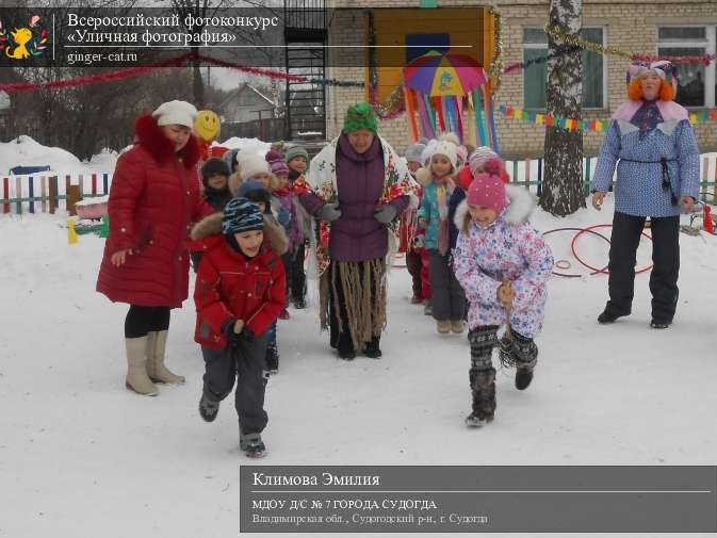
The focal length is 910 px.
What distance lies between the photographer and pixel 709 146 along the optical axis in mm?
18937

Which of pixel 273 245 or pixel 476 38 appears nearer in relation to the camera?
pixel 273 245

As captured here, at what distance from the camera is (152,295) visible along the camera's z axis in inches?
207

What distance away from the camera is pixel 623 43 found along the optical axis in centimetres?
1830

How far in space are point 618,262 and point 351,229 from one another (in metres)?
2.18

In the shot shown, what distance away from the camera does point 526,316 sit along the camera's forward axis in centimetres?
486

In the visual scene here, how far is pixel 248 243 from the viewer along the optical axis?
13.4 feet

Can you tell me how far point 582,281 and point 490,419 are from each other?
4164 mm

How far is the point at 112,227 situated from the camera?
201 inches

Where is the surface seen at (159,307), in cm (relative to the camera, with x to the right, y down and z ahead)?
(-120, 23, 546)

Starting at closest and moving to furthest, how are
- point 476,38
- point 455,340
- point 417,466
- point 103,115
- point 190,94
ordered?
1. point 417,466
2. point 455,340
3. point 476,38
4. point 103,115
5. point 190,94

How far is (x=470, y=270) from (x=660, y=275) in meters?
2.65

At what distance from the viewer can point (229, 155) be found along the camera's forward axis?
6.33 metres

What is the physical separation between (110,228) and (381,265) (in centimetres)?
194

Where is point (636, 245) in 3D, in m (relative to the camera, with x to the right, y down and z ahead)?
(2.12, -0.18, 6.91)

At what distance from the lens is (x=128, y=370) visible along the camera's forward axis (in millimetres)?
5529

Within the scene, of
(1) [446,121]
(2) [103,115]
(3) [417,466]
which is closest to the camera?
(3) [417,466]

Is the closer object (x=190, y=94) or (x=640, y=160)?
(x=640, y=160)

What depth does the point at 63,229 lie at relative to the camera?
10689 mm

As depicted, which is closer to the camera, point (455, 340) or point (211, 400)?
point (211, 400)

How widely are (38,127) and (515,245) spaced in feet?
78.6

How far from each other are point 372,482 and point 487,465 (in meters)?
0.55

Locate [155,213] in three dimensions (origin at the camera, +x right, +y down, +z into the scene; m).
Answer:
(-1.18, -0.32, 5.24)
